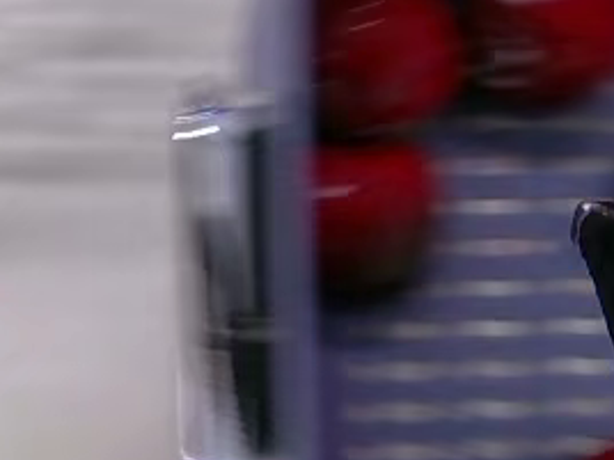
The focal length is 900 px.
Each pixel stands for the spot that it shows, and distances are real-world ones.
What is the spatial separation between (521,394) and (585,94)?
55 millimetres

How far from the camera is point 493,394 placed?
0.170 metres

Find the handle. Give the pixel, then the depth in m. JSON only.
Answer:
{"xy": [225, 278], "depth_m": 0.098}

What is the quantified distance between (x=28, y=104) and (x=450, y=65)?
7.3cm

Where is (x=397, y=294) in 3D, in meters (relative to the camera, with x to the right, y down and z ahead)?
(0.016, 0.011, 0.165)

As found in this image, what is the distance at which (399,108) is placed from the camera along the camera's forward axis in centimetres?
15.1

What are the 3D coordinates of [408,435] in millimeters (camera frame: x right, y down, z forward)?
(18, 36, 166)

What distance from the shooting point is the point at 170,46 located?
156 mm

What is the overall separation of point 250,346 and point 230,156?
2.1 cm

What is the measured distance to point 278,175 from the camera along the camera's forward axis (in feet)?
0.328

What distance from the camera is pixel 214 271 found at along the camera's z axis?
0.098 m

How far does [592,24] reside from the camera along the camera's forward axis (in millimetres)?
148

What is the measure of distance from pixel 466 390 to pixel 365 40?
2.61 inches

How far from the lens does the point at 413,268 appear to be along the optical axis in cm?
16.1

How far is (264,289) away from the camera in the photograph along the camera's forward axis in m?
0.099
